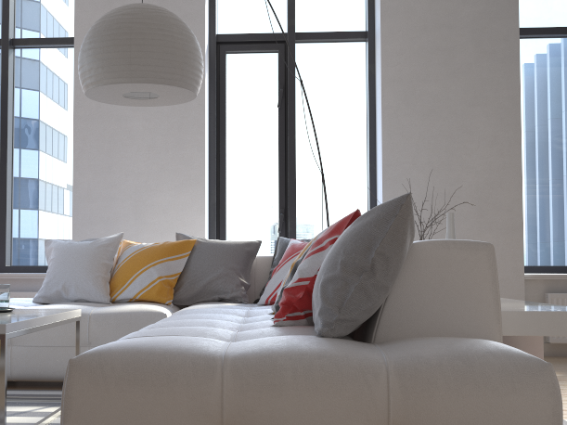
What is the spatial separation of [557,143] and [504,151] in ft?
2.34

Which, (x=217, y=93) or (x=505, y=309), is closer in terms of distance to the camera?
(x=505, y=309)

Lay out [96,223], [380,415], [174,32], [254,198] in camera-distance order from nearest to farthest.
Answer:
[380,415] < [174,32] < [96,223] < [254,198]

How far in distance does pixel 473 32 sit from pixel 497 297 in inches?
157

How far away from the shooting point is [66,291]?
4.82m

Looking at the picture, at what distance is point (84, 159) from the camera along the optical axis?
20.0 ft

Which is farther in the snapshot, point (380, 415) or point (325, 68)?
point (325, 68)

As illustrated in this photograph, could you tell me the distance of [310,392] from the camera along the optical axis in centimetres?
205

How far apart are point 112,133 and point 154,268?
1683 millimetres

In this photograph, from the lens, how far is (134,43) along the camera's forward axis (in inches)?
143

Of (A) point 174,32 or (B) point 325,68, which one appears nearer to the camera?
(A) point 174,32

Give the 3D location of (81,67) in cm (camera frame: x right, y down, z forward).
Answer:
(-94, -67, 376)

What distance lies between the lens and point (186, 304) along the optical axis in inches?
191

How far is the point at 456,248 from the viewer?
2592mm

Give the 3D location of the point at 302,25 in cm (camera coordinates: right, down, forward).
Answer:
(15, -150, 665)

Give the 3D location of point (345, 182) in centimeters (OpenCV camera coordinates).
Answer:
(49, -24, 657)

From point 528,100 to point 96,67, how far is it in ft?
13.3

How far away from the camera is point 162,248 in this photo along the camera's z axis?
16.1ft

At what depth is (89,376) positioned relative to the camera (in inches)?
80.7

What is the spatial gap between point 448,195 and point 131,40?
10.4 feet

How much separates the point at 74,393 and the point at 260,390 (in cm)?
47

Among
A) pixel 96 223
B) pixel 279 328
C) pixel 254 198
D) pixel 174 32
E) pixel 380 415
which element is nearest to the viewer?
pixel 380 415

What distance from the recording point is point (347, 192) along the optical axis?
21.5 ft
